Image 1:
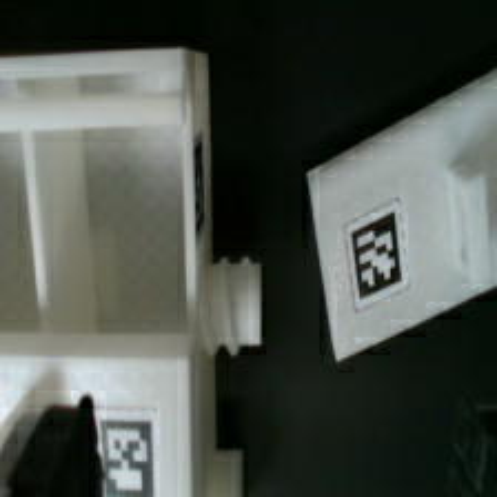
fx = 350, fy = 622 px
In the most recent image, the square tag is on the right.
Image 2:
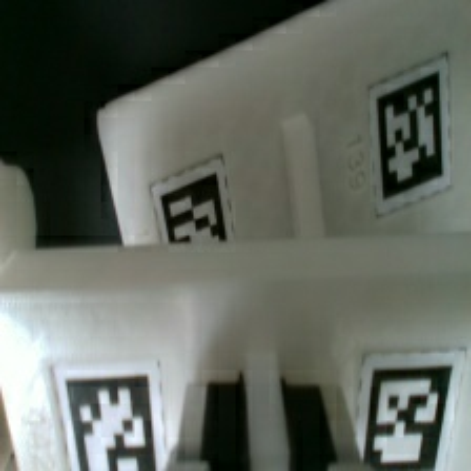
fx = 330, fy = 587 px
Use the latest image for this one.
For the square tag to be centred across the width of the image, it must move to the left.
